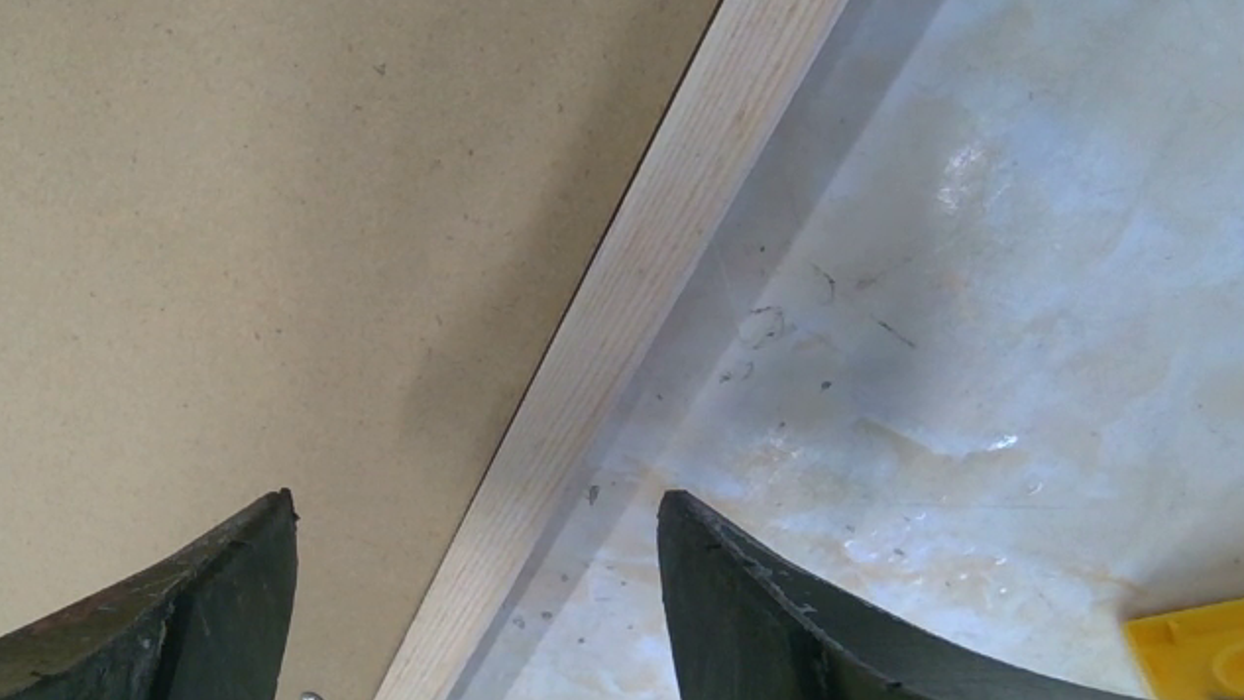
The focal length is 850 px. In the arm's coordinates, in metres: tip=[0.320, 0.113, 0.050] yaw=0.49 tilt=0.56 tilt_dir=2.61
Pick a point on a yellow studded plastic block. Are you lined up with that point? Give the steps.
Yellow studded plastic block: pixel (1225, 651)
Where the gripper would land: (518, 446)
Gap right in the image ~ 0.126 m
Gap up in the image ~ -0.019 m
Image right, in the arm's axes = (cos(yaw), sin(yaw)) = (cos(0.49), sin(0.49)) = (0.882, 0.471)
Image up, in the arm's axes = (-sin(yaw), cos(yaw)) = (-0.471, 0.882)
Move = gap right * image right + gap up * image up = 0.126 * (0.882, 0.471) + (-0.019) * (-0.471, 0.882) = (0.120, 0.043) m
New position = tip + move = (0.320, 0.113) + (0.120, 0.043) = (0.440, 0.156) m
Length of the move = sqrt(0.120**2 + 0.043**2) = 0.127 m
Lined up (within 0.02 m)? 0.127 >= 0.02, so no
